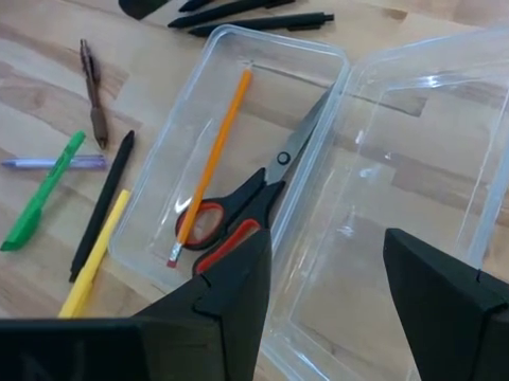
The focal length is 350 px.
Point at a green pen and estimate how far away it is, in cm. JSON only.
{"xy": [24, 227], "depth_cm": 32.2}
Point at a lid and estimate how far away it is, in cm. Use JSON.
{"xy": [414, 165], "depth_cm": 25.5}
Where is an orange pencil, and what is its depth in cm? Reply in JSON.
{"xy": [188, 223], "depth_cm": 26.7}
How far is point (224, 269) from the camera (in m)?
0.077
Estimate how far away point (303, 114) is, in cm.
28.8
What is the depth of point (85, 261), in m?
0.303
